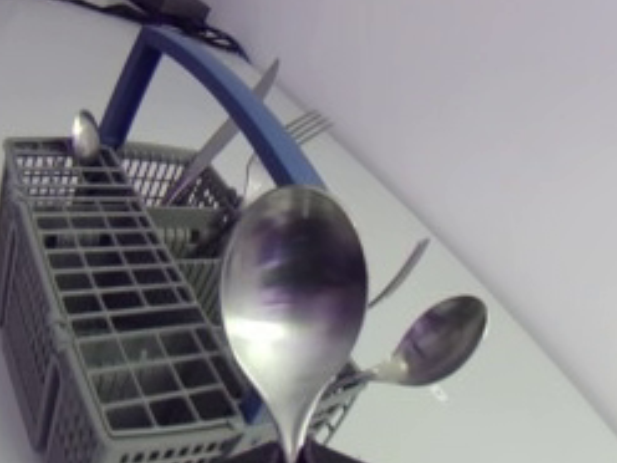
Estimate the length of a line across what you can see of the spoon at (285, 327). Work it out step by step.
True span ≈ 2.5 cm
Edges: (225, 327), (359, 327)
Apparent span = 359 - 225 = 134 px
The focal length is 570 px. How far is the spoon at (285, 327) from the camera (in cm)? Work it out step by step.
Depth = focal length * true span / apparent span = 570 * 2.5 / 134 = 10.6 cm
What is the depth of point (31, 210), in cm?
26.7
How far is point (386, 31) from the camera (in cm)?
82.8
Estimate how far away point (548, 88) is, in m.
0.668
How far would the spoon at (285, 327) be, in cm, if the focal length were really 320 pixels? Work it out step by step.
Depth = focal length * true span / apparent span = 320 * 2.5 / 134 = 6.0 cm
